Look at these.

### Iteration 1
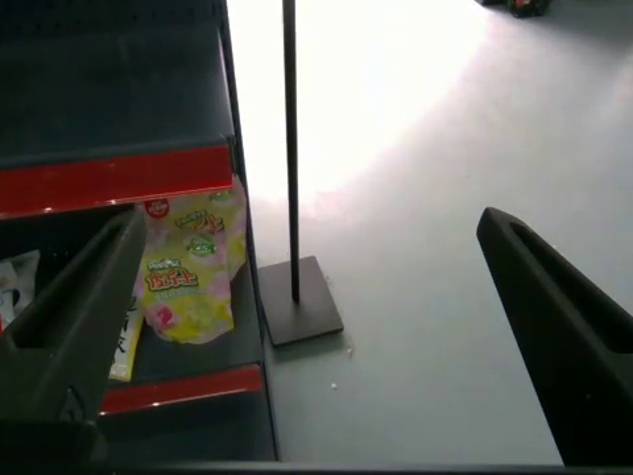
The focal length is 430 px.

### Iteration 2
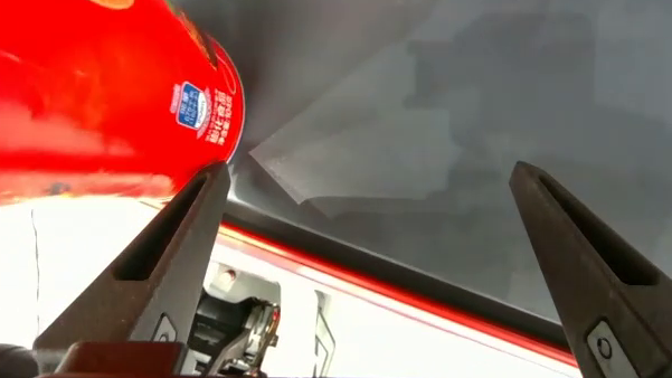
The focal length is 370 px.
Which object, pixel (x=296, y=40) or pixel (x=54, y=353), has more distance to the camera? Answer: Pixel (x=296, y=40).
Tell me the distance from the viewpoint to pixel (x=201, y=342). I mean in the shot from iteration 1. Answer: Around 0.68 m.
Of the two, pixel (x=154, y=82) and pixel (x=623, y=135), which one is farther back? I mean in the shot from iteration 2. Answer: Pixel (x=623, y=135).
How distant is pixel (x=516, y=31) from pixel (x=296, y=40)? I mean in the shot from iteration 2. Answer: Around 0.08 m.
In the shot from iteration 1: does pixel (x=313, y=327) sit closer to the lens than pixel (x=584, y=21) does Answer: Yep.
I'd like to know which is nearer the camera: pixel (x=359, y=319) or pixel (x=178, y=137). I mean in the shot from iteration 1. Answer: Pixel (x=178, y=137).
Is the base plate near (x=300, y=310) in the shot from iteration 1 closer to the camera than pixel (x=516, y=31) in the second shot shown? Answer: Nope.
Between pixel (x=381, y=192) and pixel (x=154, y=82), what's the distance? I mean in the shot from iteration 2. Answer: Around 0.08 m.
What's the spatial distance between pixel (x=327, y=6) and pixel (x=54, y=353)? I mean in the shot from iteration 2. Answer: Around 0.13 m.
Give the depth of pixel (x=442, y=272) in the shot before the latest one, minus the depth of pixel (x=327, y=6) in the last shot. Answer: 1.36 m.
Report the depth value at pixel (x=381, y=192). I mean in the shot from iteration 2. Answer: Around 0.13 m.
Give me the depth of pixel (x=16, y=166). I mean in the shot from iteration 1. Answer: Around 0.33 m.
